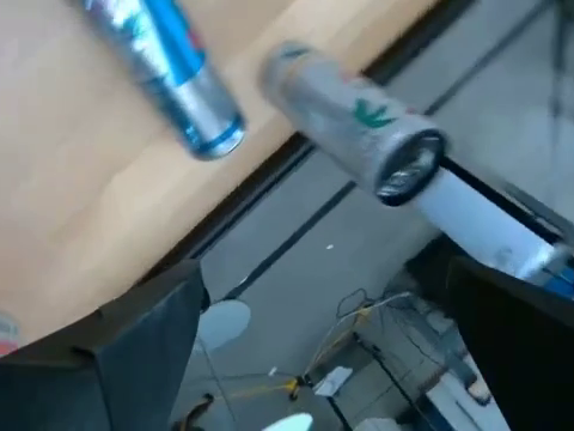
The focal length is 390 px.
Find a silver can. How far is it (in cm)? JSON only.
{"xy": [383, 141], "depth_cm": 22.4}
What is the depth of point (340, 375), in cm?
305.8
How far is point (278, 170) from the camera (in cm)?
37.3
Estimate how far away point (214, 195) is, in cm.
37.3
